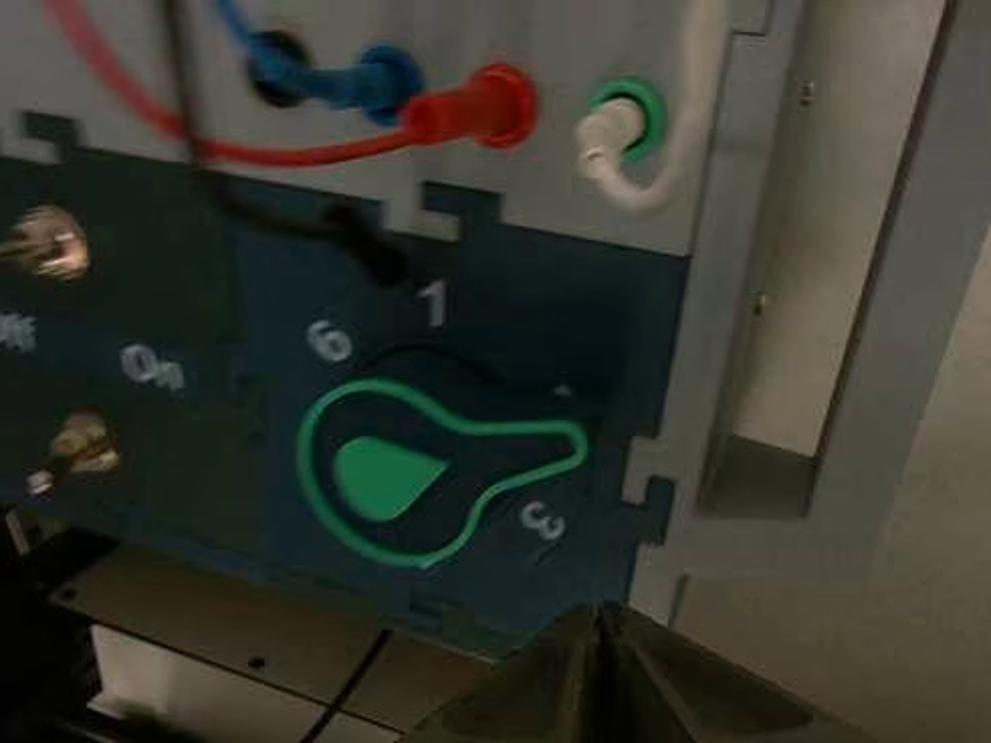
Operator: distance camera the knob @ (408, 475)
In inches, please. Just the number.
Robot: 6.8
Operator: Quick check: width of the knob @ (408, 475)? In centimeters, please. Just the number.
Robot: 5.7
